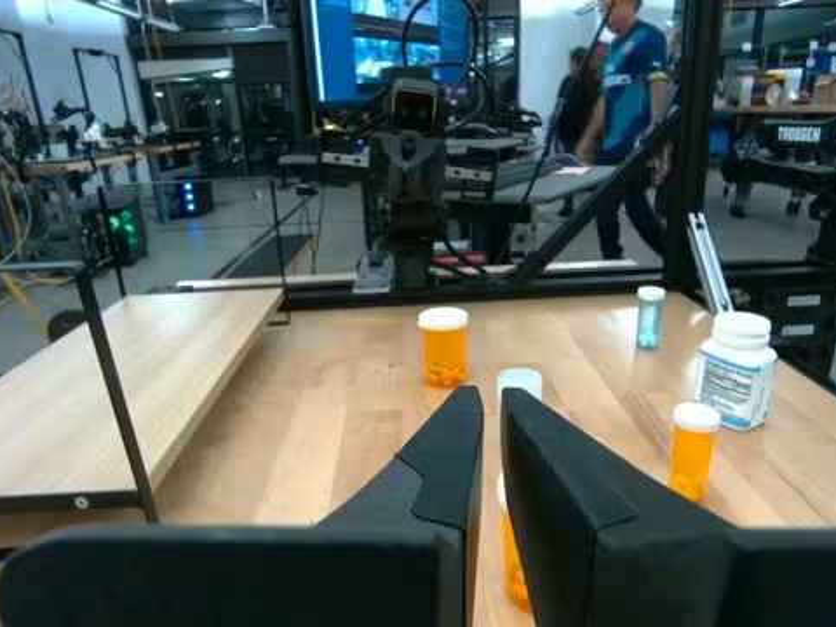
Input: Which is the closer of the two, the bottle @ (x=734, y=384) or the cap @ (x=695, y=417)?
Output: cap
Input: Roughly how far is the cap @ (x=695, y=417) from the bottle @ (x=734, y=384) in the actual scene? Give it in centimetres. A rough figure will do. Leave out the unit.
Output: 11
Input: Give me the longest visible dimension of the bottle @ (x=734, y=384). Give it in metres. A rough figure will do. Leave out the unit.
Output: 0.09
